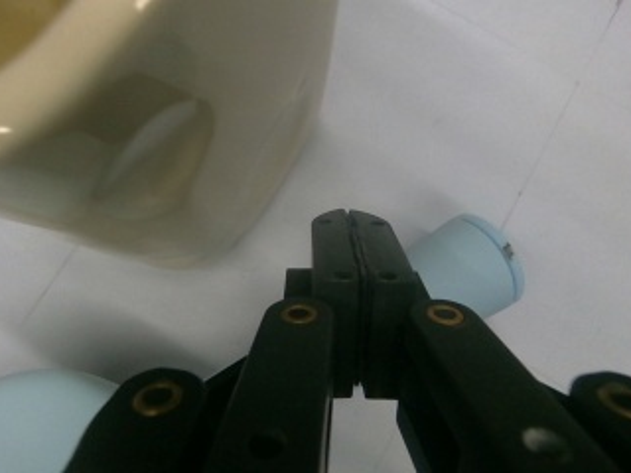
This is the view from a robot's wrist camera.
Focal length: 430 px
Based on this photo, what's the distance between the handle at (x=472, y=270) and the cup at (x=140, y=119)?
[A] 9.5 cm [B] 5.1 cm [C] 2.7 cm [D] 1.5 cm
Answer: [A] 9.5 cm
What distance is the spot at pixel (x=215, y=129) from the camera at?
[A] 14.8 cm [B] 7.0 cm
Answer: [B] 7.0 cm
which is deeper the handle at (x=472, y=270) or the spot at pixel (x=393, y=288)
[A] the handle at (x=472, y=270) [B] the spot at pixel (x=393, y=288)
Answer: [A] the handle at (x=472, y=270)
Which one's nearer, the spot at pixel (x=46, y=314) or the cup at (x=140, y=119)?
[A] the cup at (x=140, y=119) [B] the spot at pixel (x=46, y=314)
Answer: [A] the cup at (x=140, y=119)
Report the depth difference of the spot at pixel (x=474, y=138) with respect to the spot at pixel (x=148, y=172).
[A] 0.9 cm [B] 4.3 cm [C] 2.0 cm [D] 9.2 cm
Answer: [D] 9.2 cm
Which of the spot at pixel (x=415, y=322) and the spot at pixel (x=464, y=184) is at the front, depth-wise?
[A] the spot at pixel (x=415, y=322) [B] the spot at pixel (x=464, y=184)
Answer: [A] the spot at pixel (x=415, y=322)
